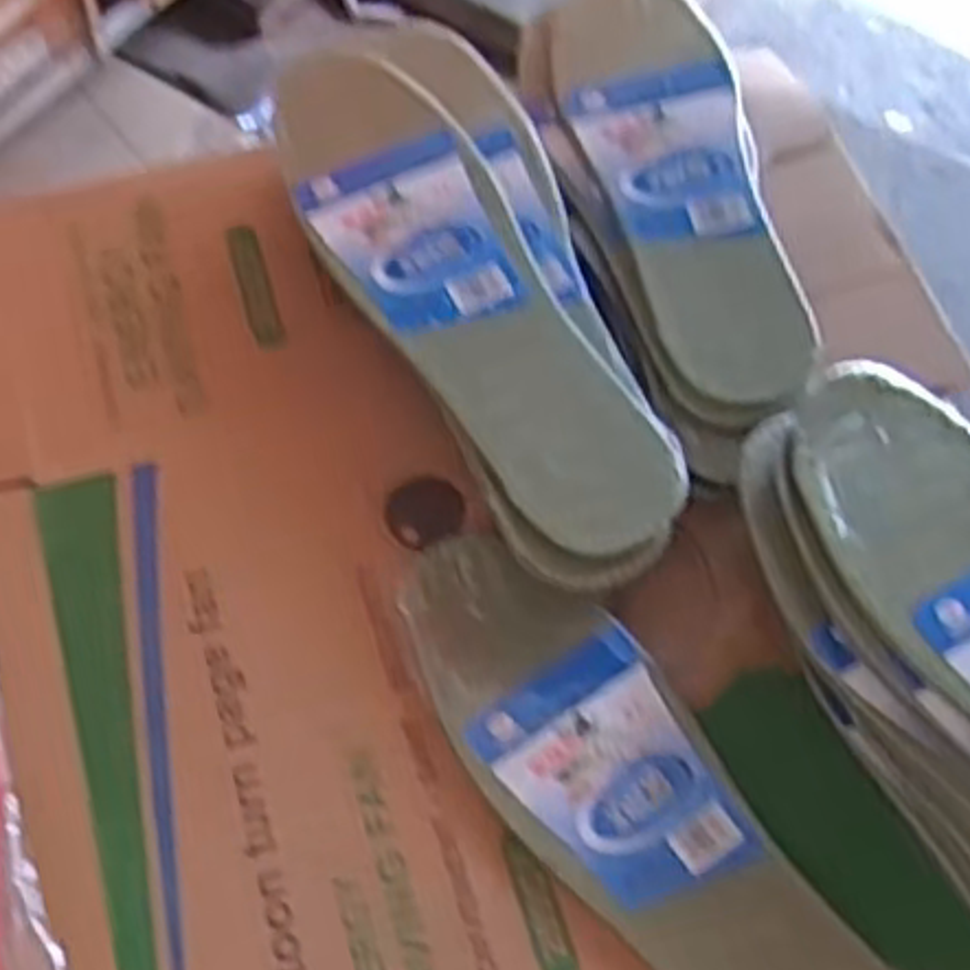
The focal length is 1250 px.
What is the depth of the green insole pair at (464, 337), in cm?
50.2
